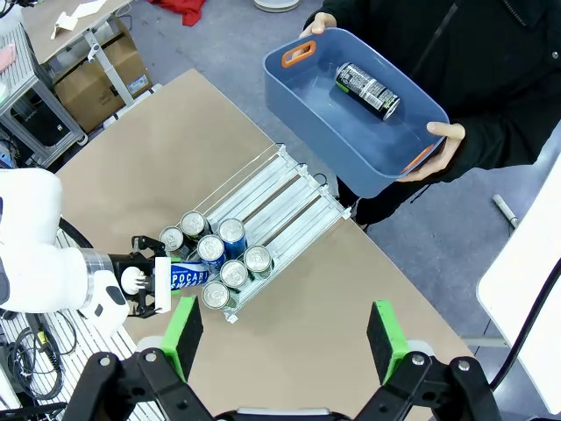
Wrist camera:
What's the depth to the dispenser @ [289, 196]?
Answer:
about 76.7 cm
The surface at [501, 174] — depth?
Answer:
about 180.8 cm
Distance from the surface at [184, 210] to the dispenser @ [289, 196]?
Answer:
about 26.5 cm
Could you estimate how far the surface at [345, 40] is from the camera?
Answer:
about 50.1 cm
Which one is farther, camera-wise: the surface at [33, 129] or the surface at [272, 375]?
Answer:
the surface at [33, 129]
